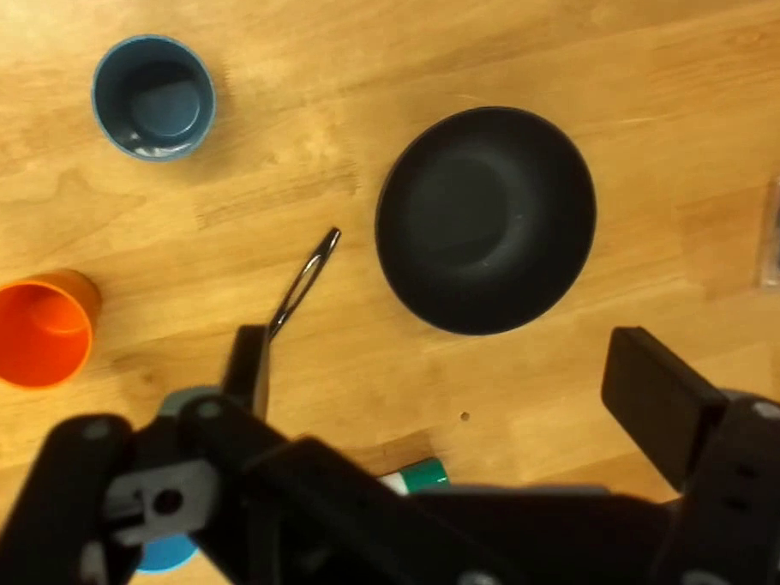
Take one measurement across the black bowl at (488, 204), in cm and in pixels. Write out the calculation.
Physical span: about 17.1 cm
Edge pixels: (485, 107), (485, 334)
Span in pixels = 334 - 107 = 227 px
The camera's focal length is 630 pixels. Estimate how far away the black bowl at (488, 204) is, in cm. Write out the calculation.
Distance from the camera = focal length * physical span / span in pixels = 630 * 17.1 / 227 = 47.5 cm
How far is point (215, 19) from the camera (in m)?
0.47
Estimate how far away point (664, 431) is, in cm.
13.4
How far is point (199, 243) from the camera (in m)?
0.51
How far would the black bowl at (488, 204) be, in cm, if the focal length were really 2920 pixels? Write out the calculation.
Distance from the camera = focal length * physical span / span in pixels = 2920 * 17.1 / 227 = 220.0 cm
